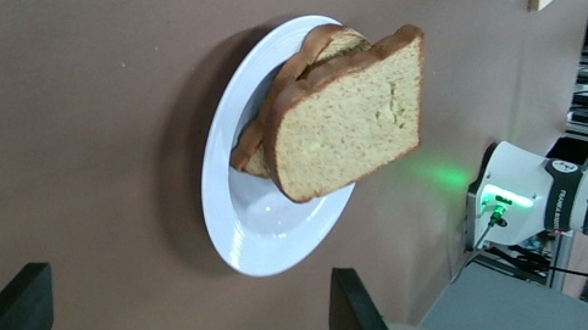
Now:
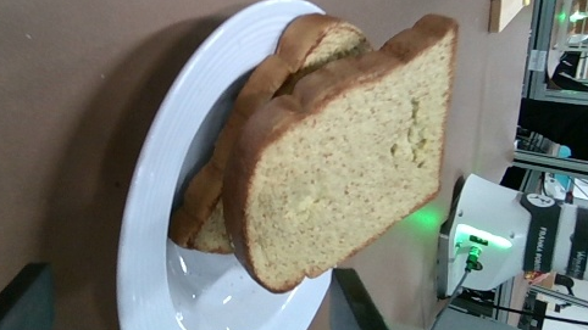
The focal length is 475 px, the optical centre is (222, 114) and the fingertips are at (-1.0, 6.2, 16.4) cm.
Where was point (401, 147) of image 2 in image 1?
[383, 114]
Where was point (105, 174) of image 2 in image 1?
[193, 126]
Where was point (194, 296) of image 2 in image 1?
[246, 204]
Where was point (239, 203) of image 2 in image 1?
[271, 144]
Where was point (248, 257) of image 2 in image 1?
[277, 177]
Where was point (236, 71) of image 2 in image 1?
[273, 64]
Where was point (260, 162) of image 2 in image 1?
[283, 119]
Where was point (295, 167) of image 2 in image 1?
[306, 123]
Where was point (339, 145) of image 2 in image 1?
[336, 111]
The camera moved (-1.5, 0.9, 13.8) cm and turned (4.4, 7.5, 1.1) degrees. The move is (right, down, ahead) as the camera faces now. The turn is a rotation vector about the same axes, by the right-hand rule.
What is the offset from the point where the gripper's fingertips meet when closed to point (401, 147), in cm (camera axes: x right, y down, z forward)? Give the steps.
Match in image 1: (383, 114)
Lens distortion: small
Corrected for the turn = (383, 114) rotated by (-4.4, -7.5, -1.1) degrees = (317, 148)
Parallax in x = 317 − 401 = -84 px
Pixels from centre = 317 − 222 = 95 px
Depth = (focal length × move right − pixels from centre × move ahead) / parallax = (475 × (-1.5) − 95 × 13.8) / (-84) = (-712.5 − 1311) / (-84) = -2023.5 / (-84) = 24.1 cm
Right of the camera = (x − centre x) × depth / focal length = (401 − 222) × 24.1 / 475 = 9.1 cm
Down from the camera = (y − centre y) × depth / focal length = (147 − 114) × 24.1 / 475 = 1.7 cm
Offset = (right, down, depth) − fingertips = (9.1, 1.7, 24.1) − (-1.0, 6.2, 16.4) = (10.1, -4.5, 7.7) cm
Between the fingers? no
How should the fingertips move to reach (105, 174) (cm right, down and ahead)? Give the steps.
Match in image 1: (193, 126)
Lens distortion: small, but the shift is too small to rely on once the turn is undone
Estimated depth ≈ 20.3 cm
Right of the camera = (x − centre x) × depth / focal length = (105 − 222) × 20.3 / 475 = -5.0 cm
Down from the camera = (y − centre y) × depth / focal length = (174 − 114) × 20.3 / 475 = 2.6 cm
Offset = (right, down, depth) − fingertips = (-5.0, 2.6, 20.3) − (-1.0, 6.2, 16.4) = (-4.0, -3.6, 3.9) cm
Between the fingers? no
